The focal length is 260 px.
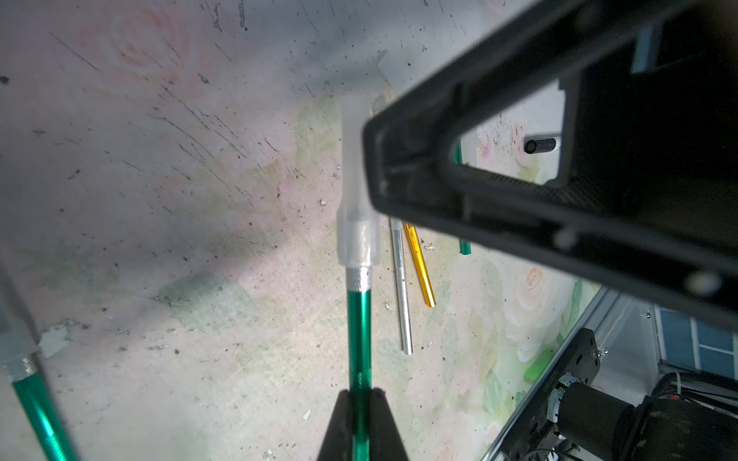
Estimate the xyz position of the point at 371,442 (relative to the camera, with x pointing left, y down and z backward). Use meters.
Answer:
(-0.003, 0.050, -0.071)

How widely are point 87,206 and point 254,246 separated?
0.237ft

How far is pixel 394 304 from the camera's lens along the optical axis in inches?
7.94

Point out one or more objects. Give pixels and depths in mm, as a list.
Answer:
- green carving knife (359, 327): 82 mm

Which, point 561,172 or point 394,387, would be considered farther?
point 394,387

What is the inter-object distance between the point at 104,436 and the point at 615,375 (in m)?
0.60

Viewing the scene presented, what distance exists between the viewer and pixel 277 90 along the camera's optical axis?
0.495 ft

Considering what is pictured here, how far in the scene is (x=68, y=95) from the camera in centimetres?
11.1

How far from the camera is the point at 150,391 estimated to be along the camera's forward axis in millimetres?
131

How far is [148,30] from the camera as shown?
4.81 inches

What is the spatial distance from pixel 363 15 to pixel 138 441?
26.6 centimetres

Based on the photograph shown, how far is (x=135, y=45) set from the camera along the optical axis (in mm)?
120

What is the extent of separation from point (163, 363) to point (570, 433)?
1.275ft

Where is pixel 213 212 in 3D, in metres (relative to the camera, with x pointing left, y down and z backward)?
(0.079, -0.017, -0.140)

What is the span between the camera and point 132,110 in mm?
121

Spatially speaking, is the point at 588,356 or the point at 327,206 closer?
the point at 327,206

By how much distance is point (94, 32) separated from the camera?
11.4cm

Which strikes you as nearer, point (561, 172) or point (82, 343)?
point (561, 172)
